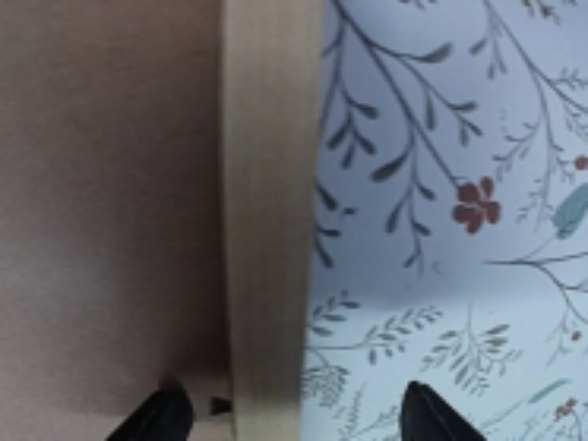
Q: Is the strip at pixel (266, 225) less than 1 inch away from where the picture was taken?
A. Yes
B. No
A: B
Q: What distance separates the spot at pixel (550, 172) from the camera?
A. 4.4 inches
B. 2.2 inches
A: A
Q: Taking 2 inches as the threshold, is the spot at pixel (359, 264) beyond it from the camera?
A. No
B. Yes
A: B
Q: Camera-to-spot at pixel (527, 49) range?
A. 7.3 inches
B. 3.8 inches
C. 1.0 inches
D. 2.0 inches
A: B
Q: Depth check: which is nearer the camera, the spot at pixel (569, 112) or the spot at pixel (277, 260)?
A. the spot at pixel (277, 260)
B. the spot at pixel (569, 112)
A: A
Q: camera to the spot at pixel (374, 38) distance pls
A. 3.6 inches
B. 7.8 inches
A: A
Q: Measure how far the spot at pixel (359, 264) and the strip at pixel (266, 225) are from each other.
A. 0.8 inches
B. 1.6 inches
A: B
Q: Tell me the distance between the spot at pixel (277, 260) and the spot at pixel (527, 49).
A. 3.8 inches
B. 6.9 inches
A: A
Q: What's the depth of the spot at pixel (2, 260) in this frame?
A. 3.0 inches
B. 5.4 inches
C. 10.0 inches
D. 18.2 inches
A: A
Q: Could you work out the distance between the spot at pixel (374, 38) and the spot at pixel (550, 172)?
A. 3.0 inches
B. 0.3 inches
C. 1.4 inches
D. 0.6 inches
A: A
